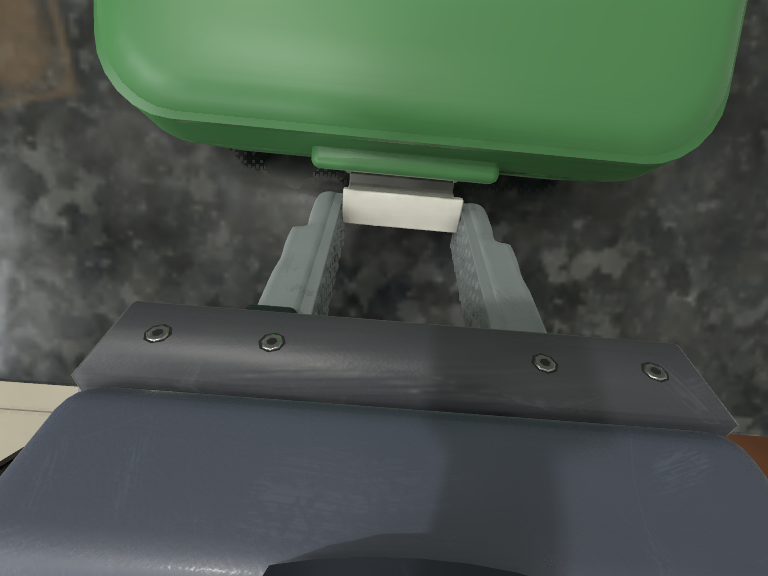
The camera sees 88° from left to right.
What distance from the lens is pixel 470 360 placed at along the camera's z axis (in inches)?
2.85

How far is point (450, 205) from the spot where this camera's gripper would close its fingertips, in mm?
25

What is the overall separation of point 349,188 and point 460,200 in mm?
41

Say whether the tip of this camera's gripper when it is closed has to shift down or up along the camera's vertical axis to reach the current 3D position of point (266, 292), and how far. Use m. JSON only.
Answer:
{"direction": "down", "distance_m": 0.029}

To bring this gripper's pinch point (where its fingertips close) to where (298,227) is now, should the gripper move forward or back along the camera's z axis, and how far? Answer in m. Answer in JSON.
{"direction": "back", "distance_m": 0.031}

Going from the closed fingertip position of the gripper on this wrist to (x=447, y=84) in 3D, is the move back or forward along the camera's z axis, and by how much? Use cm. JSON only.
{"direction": "back", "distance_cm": 4.0}

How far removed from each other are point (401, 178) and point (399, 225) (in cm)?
2.8

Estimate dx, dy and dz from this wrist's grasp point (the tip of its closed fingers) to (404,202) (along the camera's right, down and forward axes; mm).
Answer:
(1, -3, -17)

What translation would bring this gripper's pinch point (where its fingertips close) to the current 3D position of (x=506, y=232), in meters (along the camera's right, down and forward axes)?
(0.057, -0.001, 0.042)

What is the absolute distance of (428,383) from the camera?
0.067 metres

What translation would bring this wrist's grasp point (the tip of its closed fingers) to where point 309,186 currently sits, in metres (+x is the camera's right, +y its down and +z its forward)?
(-0.044, -0.023, 0.037)

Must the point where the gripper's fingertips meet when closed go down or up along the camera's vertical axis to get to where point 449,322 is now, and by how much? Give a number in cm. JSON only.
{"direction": "down", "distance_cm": 4.6}

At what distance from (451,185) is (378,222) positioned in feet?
0.130

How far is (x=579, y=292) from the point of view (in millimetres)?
208

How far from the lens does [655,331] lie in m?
0.211

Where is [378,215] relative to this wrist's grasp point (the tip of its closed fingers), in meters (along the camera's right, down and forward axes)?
(-0.008, 0.001, -0.014)

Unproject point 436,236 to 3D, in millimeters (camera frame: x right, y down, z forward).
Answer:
(27, -26, 203)

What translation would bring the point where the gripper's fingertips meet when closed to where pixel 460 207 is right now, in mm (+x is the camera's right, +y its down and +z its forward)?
(22, -2, -17)

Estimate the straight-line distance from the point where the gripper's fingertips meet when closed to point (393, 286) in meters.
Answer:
0.053

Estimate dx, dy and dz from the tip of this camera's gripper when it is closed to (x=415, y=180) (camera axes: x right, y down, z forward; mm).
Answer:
(7, -17, 4)
